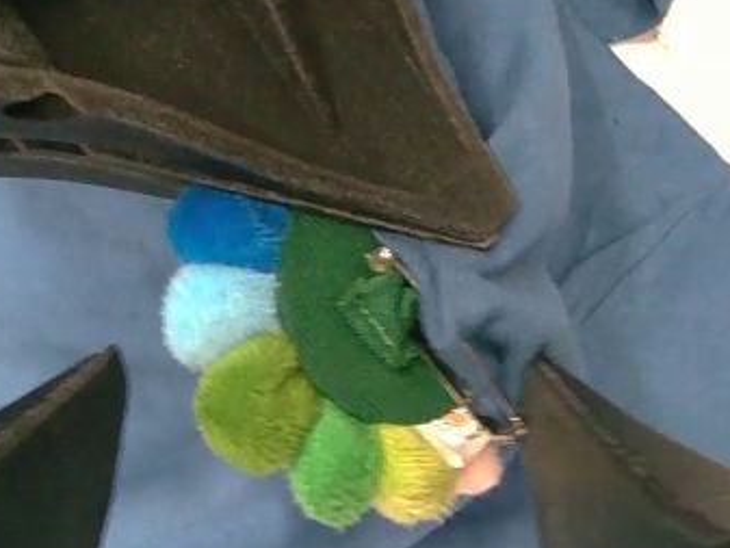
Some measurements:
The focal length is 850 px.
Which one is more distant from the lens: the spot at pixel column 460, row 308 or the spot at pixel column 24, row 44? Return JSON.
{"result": "spot at pixel column 460, row 308"}
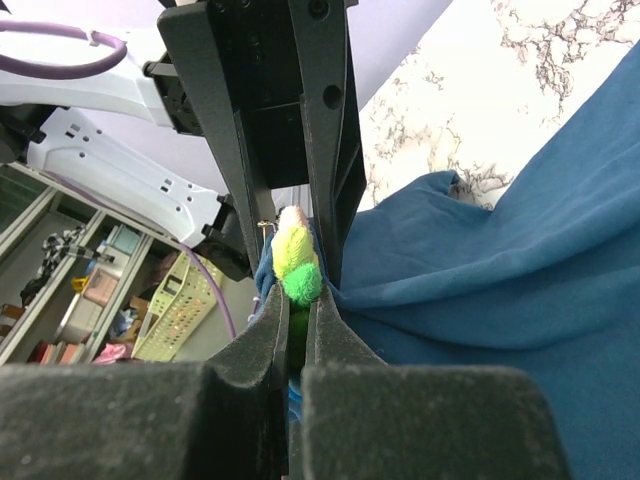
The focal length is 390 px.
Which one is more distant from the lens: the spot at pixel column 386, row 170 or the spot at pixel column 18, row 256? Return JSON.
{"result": "spot at pixel column 18, row 256"}
